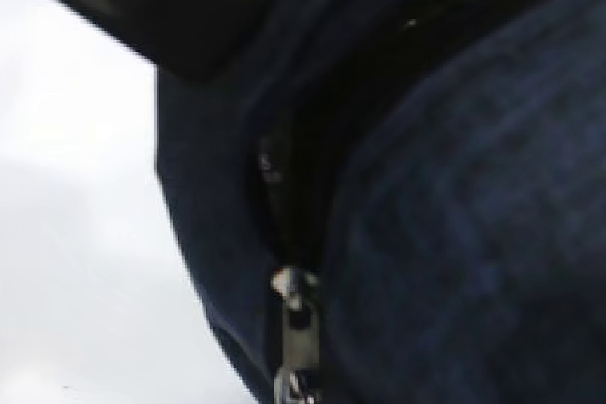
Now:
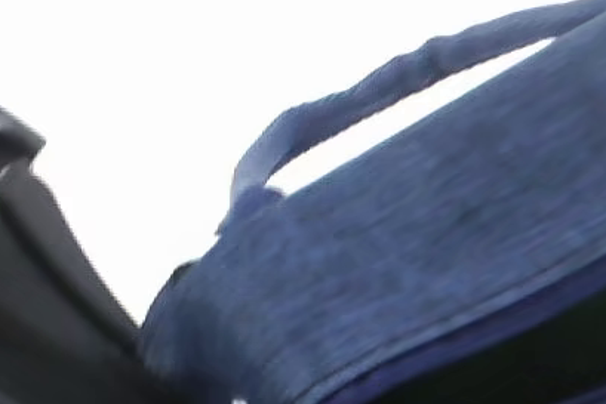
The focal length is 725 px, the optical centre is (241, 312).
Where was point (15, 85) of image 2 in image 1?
out of view
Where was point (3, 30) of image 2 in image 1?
out of view
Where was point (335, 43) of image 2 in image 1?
out of view
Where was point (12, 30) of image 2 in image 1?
out of view
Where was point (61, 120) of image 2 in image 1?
out of view
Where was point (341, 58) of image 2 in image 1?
out of view
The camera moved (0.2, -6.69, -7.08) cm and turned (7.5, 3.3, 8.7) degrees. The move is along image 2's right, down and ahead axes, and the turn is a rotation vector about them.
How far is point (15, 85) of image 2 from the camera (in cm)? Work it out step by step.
Match in image 1: out of view, so can't triangulate
Depth by eye ≈ 67.9 cm
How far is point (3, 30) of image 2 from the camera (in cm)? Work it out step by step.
Match in image 1: out of view, so can't triangulate
Depth by eye ≈ 75.9 cm
